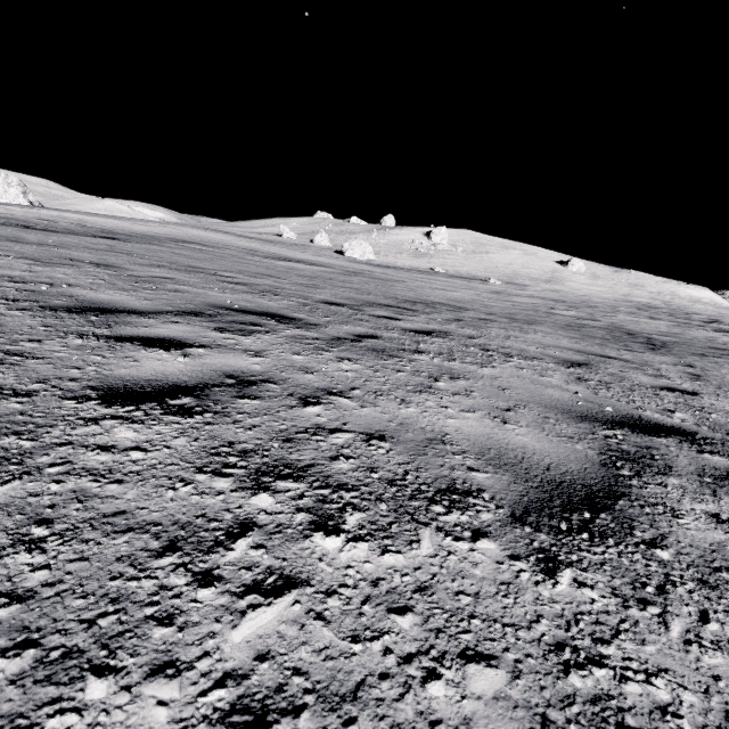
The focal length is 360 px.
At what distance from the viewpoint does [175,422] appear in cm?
174

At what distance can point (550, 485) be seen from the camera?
1.75m

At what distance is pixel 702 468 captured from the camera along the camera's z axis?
227 centimetres

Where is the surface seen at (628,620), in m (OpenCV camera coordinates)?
(0.78, 0.75, 1.07)

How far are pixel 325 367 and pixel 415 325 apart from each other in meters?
3.42

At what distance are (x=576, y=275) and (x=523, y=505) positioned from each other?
7125 cm

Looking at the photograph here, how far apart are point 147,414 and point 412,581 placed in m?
1.43

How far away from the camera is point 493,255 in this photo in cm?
6328

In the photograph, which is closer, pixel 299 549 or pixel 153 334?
pixel 299 549

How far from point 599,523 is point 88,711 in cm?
172

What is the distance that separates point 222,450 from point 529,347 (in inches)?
213

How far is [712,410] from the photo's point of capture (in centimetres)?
385

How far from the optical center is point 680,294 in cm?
6169

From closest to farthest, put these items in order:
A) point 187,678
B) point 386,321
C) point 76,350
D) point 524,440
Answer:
point 187,678 < point 524,440 < point 76,350 < point 386,321

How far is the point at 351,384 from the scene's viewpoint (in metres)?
2.67

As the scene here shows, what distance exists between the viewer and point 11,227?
11461 mm

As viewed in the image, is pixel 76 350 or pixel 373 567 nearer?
pixel 373 567

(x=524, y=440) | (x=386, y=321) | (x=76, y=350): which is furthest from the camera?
(x=386, y=321)

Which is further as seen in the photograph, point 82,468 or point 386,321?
point 386,321

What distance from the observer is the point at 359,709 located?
2.45ft

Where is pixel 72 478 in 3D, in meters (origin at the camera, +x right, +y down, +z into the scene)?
(-1.00, 0.39, 1.25)

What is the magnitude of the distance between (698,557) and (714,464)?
1.39 meters

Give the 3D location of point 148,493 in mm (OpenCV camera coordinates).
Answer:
(-736, 441, 1242)
